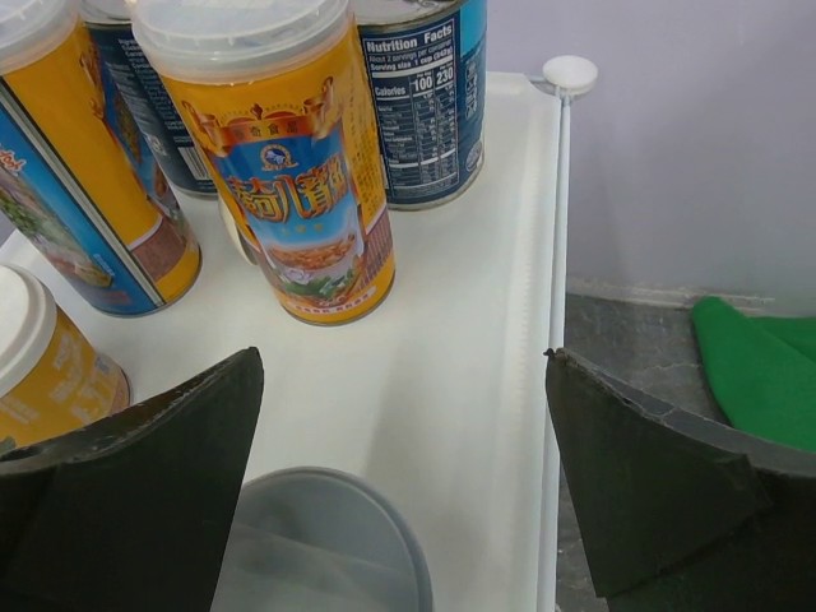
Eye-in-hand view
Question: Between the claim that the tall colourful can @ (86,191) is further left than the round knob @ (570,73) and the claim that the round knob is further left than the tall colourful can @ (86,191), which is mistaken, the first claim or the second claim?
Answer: the second claim

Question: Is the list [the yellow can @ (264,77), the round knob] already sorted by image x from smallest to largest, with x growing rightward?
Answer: yes

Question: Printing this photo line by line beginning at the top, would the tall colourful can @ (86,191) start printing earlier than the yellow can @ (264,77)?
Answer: no

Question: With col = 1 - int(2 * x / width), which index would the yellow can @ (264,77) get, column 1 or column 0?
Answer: column 1

